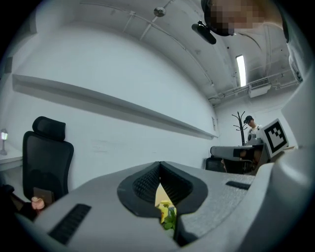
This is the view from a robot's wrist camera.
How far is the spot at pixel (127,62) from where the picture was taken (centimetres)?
about 77.8 centimetres
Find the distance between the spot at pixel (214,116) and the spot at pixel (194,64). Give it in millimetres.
about 2450 millimetres
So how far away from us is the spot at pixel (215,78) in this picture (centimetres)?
about 200.1 centimetres
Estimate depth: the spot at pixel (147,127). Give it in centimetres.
about 96.3 centimetres
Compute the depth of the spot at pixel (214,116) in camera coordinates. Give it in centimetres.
about 293.2 centimetres
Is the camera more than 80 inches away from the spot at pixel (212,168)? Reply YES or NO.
NO
